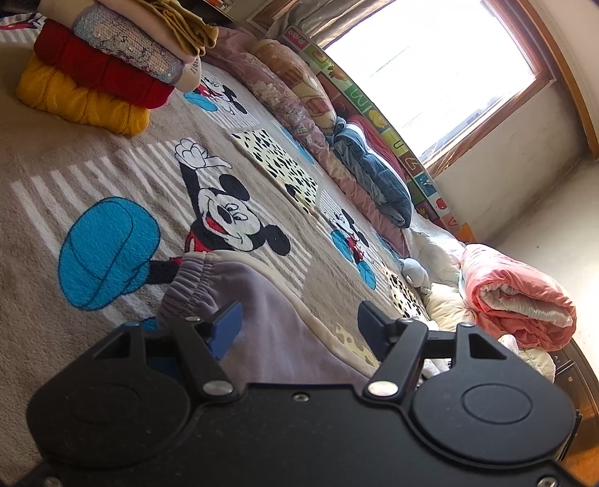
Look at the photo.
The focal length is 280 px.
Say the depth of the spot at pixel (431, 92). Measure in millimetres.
1490
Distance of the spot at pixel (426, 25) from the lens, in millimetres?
1242
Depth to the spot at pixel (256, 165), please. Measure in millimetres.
567
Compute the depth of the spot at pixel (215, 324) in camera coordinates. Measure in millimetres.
99
